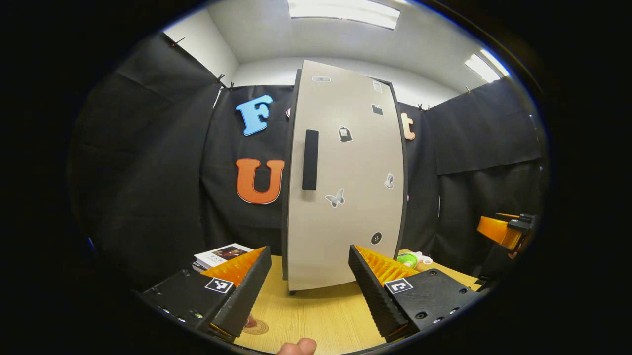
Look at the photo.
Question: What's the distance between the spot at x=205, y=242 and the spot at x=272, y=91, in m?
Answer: 1.344 meters

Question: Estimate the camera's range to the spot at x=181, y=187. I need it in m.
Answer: 0.675 meters

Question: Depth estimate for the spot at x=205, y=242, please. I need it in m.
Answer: 0.765 meters

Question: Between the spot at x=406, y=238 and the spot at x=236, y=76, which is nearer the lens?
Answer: The spot at x=406, y=238

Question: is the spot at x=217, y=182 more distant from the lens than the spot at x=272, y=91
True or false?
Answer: False

